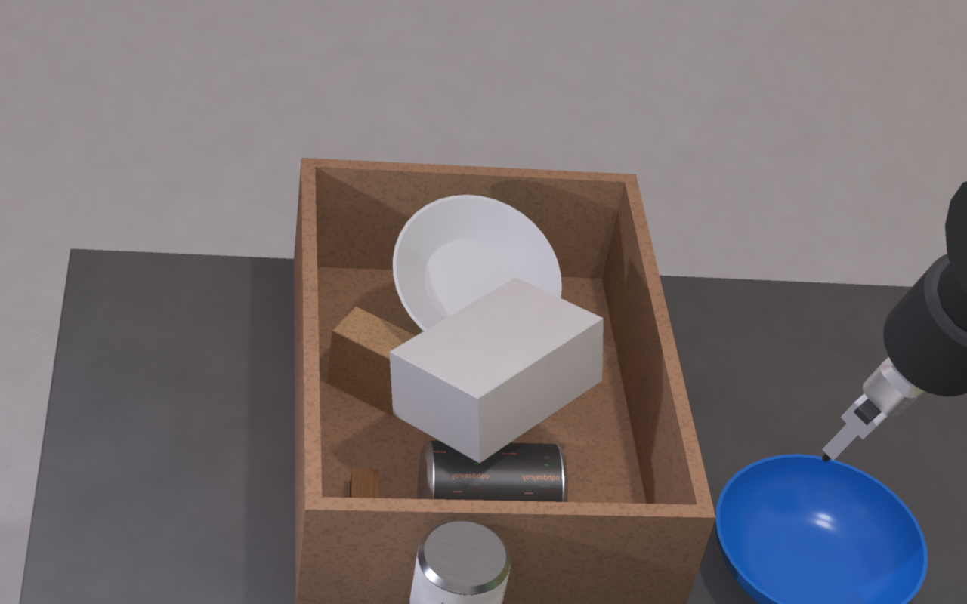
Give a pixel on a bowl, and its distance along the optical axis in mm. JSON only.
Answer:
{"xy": [818, 534], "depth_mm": 1433}

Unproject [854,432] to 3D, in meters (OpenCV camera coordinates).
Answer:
(0.227, 0.080, 1.068)

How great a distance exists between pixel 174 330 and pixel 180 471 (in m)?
0.16

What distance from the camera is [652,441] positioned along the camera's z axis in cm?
142.3

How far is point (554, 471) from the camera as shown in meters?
1.35

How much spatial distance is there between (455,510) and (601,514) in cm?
10.7

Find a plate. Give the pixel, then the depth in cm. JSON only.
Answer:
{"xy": [468, 256], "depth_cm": 148.7}

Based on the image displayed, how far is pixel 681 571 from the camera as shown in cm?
131.8

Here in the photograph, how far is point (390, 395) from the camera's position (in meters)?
1.46

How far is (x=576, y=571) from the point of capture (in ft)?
4.29

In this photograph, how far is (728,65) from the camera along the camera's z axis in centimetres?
305.7

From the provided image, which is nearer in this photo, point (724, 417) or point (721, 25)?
point (724, 417)

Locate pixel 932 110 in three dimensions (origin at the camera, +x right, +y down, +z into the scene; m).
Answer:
(0.783, -0.334, 3.036)

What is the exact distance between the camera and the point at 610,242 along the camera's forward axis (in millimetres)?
1605

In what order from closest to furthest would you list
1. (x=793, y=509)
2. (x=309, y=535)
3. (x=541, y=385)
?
(x=309, y=535) < (x=541, y=385) < (x=793, y=509)

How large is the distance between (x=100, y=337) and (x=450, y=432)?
0.36 m

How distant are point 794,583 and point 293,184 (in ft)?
4.72

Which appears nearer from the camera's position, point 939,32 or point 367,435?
point 367,435

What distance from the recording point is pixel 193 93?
9.178ft
